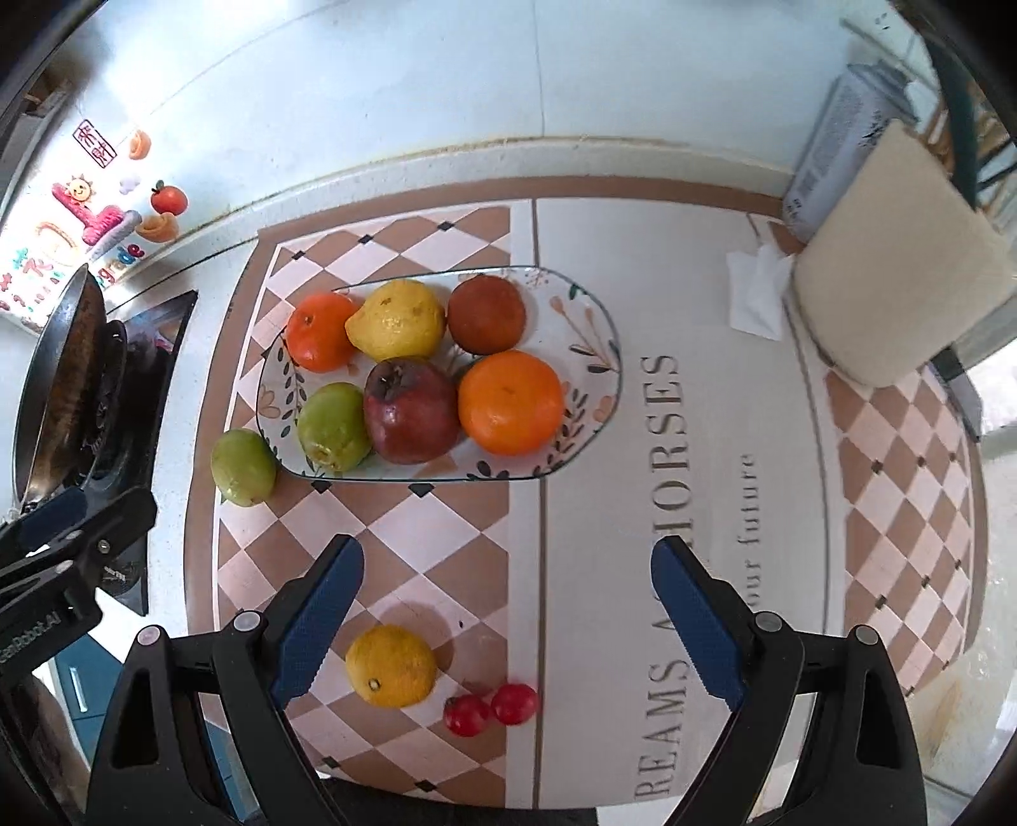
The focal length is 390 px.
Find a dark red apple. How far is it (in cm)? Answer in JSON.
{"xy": [413, 409], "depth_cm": 21.7}
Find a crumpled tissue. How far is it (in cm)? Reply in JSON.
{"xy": [757, 289], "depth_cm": 26.3}
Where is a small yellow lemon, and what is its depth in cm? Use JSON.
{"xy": [389, 666], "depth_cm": 19.3}
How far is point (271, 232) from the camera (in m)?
0.370
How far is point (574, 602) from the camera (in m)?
0.241
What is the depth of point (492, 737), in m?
0.218
